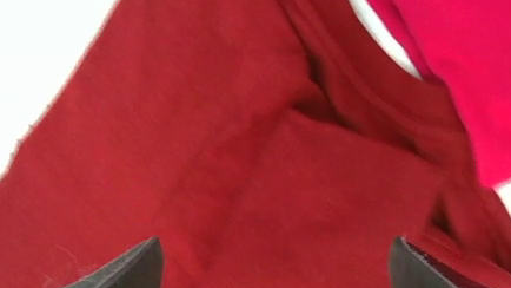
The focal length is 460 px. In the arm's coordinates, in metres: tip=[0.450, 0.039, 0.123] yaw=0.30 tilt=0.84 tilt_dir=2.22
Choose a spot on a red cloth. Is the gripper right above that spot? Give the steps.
Red cloth: at (233, 123)
Spot straight below the gripper: (338, 215)
Offset right in the image: about -0.059 m
Offset up in the image: about 0.047 m
Image right, in the arm's axes = (cos(yaw), sin(yaw)) = (cos(0.30), sin(0.30)) = (0.955, 0.296)
Image up, in the arm's axes = (-sin(yaw), cos(yaw)) = (-0.296, 0.955)
Move = offset right * image right + offset up * image up = -0.059 * (0.955, 0.296) + 0.047 * (-0.296, 0.955) = (-0.070, 0.027) m
Target = tip + move = (0.450, 0.039) + (-0.070, 0.027) = (0.380, 0.066) m
Length of the move = sqrt((-0.070)^2 + 0.027^2) = 0.075 m
Lined up (within 0.02 m)? 0.075 >= 0.02, so no
